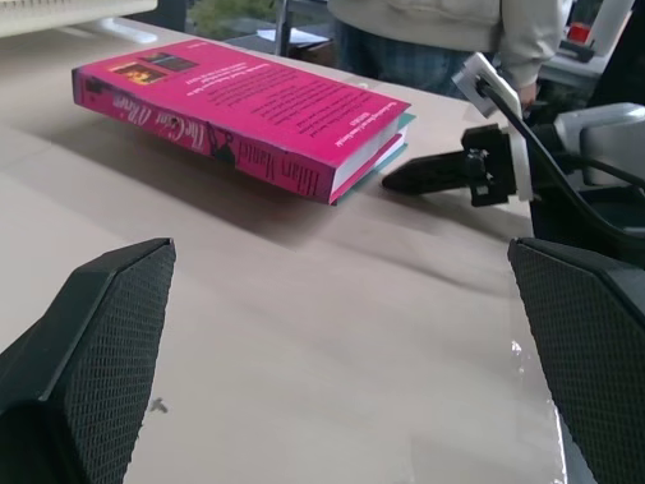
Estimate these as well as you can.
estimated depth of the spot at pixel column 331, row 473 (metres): 0.213
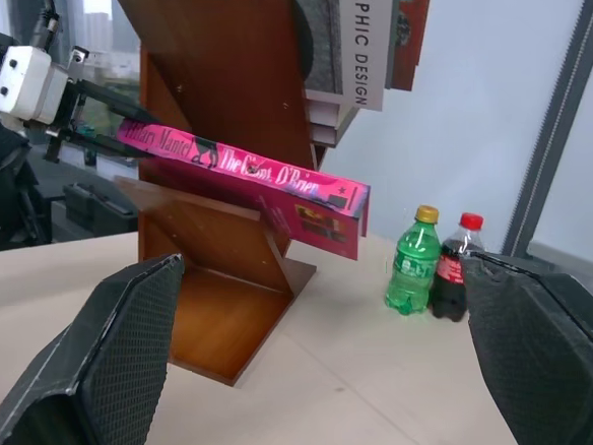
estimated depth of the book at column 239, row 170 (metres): 0.356
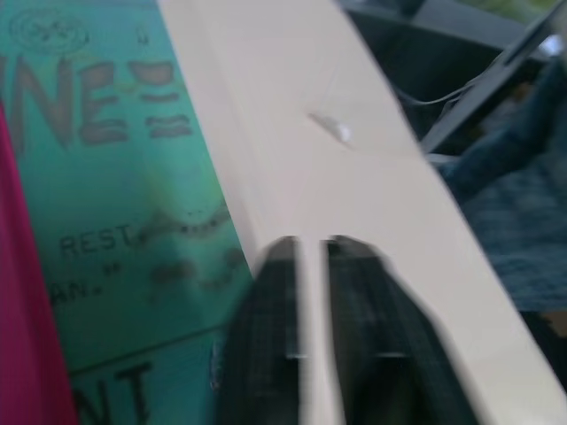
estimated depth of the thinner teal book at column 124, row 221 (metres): 0.101
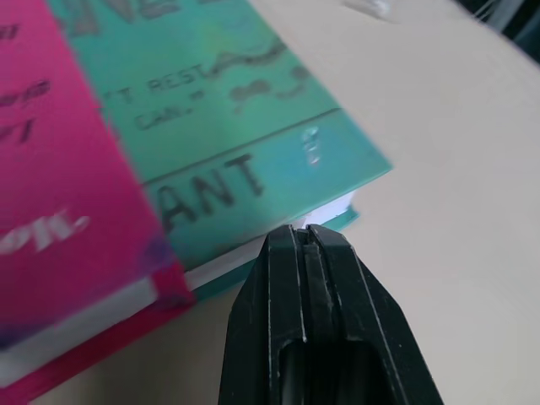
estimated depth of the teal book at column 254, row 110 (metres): 0.115
